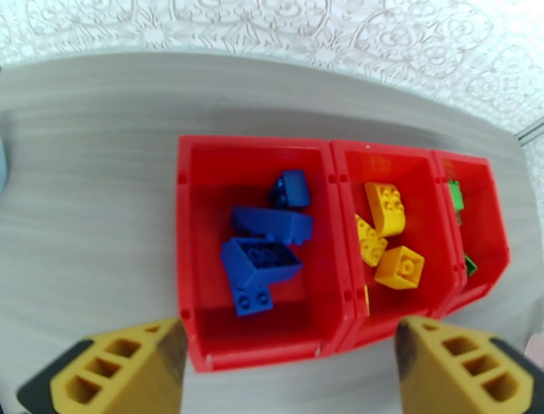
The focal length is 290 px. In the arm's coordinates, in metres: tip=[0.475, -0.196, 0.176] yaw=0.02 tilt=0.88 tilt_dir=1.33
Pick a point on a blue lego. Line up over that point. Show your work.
Blue lego: at (290, 193)
Going straight down, the gripper lands at: (231, 314)
Offset right in the picture ≈ 0.038 m
Offset up in the picture ≈ 0.101 m
Picture right, in the arm's axes = (cos(yaw), sin(yaw)) = (cos(0.02), sin(0.02)) = (1.000, 0.020)
Picture up, in the arm's axes = (-sin(yaw), cos(yaw)) = (-0.020, 1.000)
Move = offset right × picture right + offset up × picture up = 0.038 × (1.000, 0.020) + 0.101 × (-0.020, 1.000) = (0.036, 0.102) m
New position = tip + move = (0.475, -0.196) + (0.036, 0.102) = (0.511, -0.094) m
Length of the move = √(0.036² + 0.102²) = 0.108 m
Lined up already (within 0.02 m)? 0.108 ≥ 0.02, so no
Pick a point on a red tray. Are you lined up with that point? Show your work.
Red tray: at (224, 171)
Going straight down, the gripper lands at: (231, 314)
Offset right in the picture ≈ -0.017 m
Offset up in the picture ≈ 0.121 m
Picture right, in the arm's axes = (cos(yaw), sin(yaw)) = (cos(0.02), sin(0.02)) = (1.000, 0.020)
Picture up, in the arm's axes = (-sin(yaw), cos(yaw)) = (-0.020, 1.000)
Move = offset right × picture right + offset up × picture up = -0.017 × (1.000, 0.020) + 0.121 × (-0.020, 1.000) = (-0.019, 0.121) m
New position = tip + move = (0.475, -0.196) + (-0.019, 0.121) = (0.456, -0.075) m
Length of the move = √((-0.019)² + 0.121²) = 0.122 m
Lined up (within 0.02 m)? 0.122 ≥ 0.02, so no
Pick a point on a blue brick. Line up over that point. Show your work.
Blue brick: at (253, 262)
Going straight down, the gripper lands at: (231, 314)
Offset right in the picture ≈ 0.008 m
Offset up in the picture ≈ 0.042 m
Picture right, in the arm's axes = (cos(yaw), sin(yaw)) = (cos(0.02), sin(0.02)) = (1.000, 0.020)
Picture up, in the arm's axes = (-sin(yaw), cos(yaw)) = (-0.020, 1.000)
Move = offset right × picture right + offset up × picture up = 0.008 × (1.000, 0.020) + 0.042 × (-0.020, 1.000) = (0.007, 0.042) m
New position = tip + move = (0.475, -0.196) + (0.007, 0.042) = (0.482, -0.154) m
Length of the move = √(0.007² + 0.042²) = 0.043 m
Lined up already (within 0.02 m)? 0.043 ≥ 0.02, so no
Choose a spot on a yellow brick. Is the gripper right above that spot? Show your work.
Yellow brick: at (399, 269)
Going straight down, the gripper lands at: (231, 314)
Offset right in the picture ≈ 0.153 m
Offset up in the picture ≈ 0.040 m
Picture right, in the arm's axes = (cos(yaw), sin(yaw)) = (cos(0.02), sin(0.02)) = (1.000, 0.020)
Picture up, in the arm's axes = (-sin(yaw), cos(yaw)) = (-0.020, 1.000)
Move = offset right × picture right + offset up × picture up = 0.153 × (1.000, 0.020) + 0.040 × (-0.020, 1.000) = (0.152, 0.043) m
New position = tip + move = (0.475, -0.196) + (0.152, 0.043) = (0.627, -0.153) m
Length of the move = √(0.152² + 0.043²) = 0.158 m
Lined up (within 0.02 m)? 0.158 ≥ 0.02, so no
